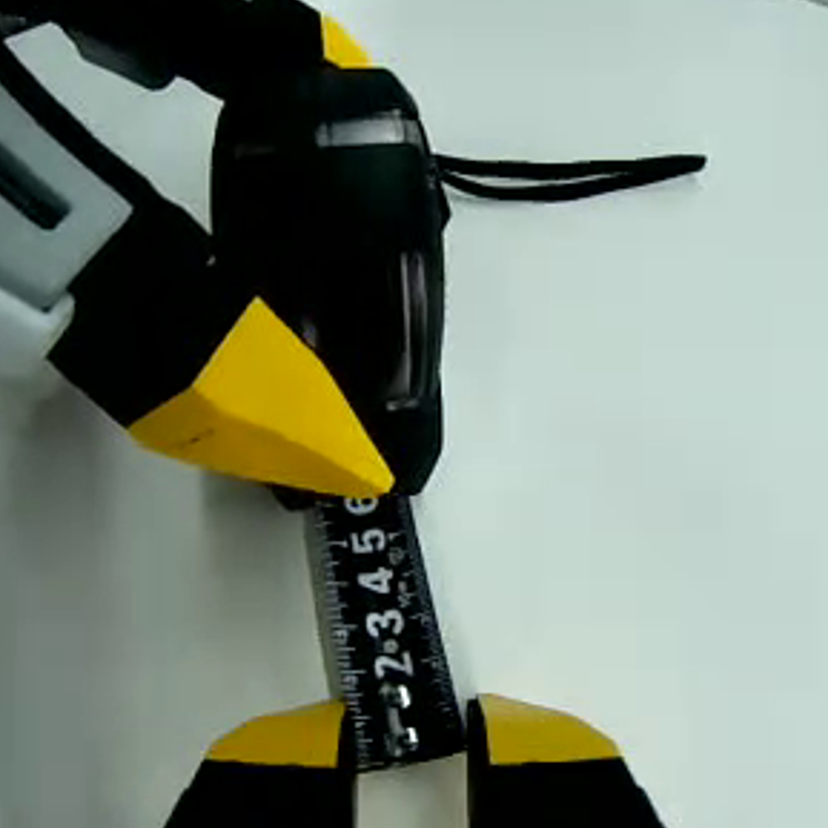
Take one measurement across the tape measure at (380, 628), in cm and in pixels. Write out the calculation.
True span ≈ 2.4 cm
Edges: (324, 643), (435, 615)
Apparent span = √((435 - 324)² + (643 - 615)²) = 114 px
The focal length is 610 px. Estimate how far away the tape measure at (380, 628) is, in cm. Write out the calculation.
Distance = focal length × true span / apparent span = 610 × 2.4 / 114 = 12.8 cm
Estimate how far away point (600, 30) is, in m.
0.318
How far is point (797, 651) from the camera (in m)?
0.130
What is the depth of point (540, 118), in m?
0.247
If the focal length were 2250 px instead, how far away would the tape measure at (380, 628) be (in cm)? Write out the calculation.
Distance = focal length × true span / apparent span = 2250 × 2.4 / 114 = 47.4 cm
